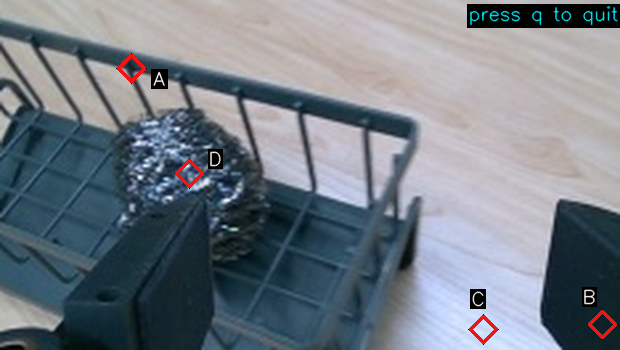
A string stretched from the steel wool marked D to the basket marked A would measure 72 millimeters.
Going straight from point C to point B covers 186 millimeters.
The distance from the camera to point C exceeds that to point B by 175 millimeters.
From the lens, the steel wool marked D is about 203 millimeters away.
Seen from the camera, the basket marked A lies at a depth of 249 millimeters.
